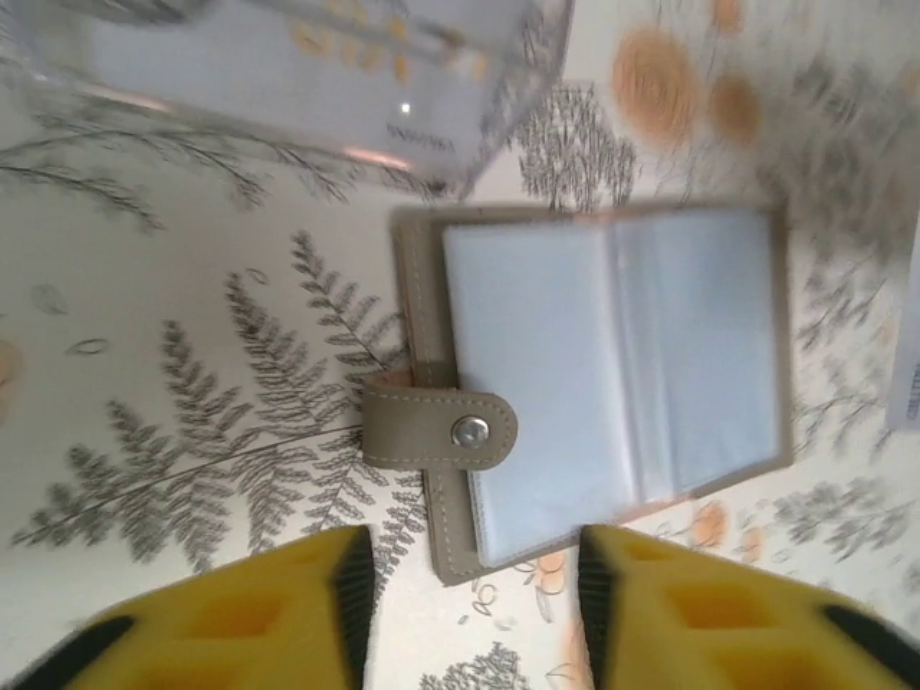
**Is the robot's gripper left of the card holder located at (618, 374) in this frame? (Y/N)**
Y

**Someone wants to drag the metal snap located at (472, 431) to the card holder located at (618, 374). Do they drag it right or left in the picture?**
right

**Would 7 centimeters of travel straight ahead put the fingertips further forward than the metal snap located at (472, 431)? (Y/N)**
Y

